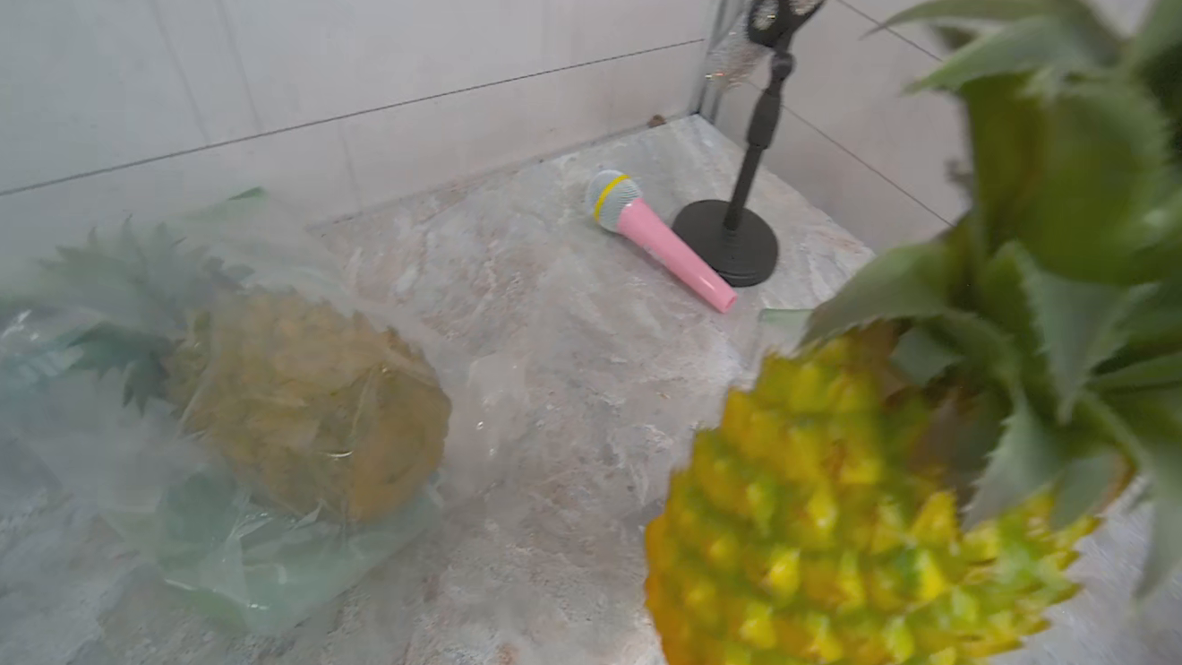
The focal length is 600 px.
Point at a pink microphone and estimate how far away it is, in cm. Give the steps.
Location: (619, 208)
Endpoints: (592, 179), (724, 311)
Apparent size = √((724 - 592)² + (311 - 179)²) = 187 px
Real size ≈ 17.0 cm
Distance from the camera = focal length × real size / apparent size = 600 × 17.0 / 187 = 54.5 cm
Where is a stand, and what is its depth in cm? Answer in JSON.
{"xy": [726, 234], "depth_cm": 59.9}
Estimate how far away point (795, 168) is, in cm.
76.1
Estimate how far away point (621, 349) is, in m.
0.502
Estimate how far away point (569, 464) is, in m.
0.429
